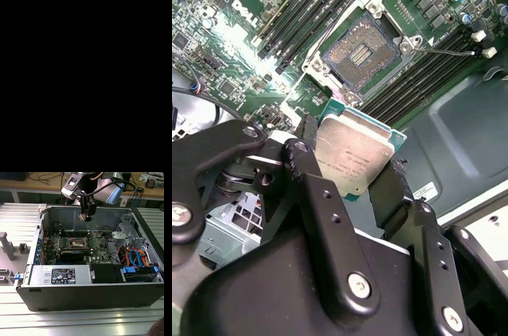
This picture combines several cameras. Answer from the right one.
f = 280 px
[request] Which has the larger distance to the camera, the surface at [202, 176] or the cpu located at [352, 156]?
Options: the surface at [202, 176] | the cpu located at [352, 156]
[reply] the cpu located at [352, 156]
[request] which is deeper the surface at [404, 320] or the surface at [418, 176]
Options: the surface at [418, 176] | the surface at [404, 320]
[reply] the surface at [418, 176]
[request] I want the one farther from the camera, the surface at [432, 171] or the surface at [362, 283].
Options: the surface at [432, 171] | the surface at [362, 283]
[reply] the surface at [432, 171]
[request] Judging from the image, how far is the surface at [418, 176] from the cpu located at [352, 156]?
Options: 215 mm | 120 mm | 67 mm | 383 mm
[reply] 120 mm
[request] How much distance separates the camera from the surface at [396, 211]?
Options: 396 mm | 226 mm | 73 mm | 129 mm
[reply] 129 mm
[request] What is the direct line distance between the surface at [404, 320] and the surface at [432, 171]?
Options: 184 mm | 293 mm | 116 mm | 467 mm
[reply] 184 mm
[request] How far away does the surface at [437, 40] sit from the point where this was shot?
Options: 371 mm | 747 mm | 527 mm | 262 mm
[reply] 262 mm
